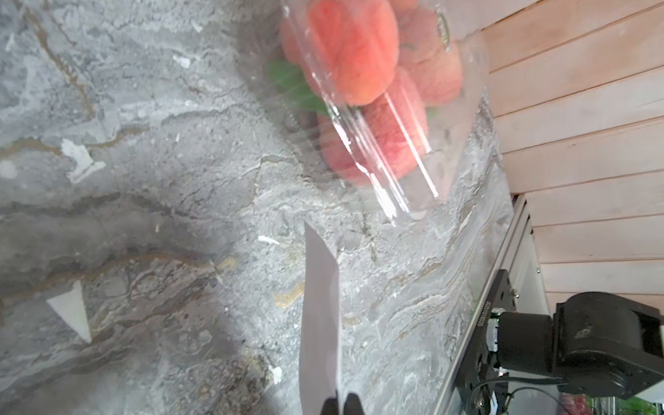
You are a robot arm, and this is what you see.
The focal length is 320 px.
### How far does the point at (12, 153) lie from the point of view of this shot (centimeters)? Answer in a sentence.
Along the camera's viewing axis, the point at (12, 153) is 10.6 cm out.

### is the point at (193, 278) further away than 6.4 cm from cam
yes

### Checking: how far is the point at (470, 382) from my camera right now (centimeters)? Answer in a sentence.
Along the camera's viewing axis, the point at (470, 382) is 31.1 cm out.

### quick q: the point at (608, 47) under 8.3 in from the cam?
no

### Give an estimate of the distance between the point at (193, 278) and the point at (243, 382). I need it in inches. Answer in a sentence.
The Euclidean distance from the point at (193, 278) to the point at (243, 382) measures 2.1 in.

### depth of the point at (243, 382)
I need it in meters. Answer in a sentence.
The z-distance from the camera to the point at (243, 382) is 0.150 m.

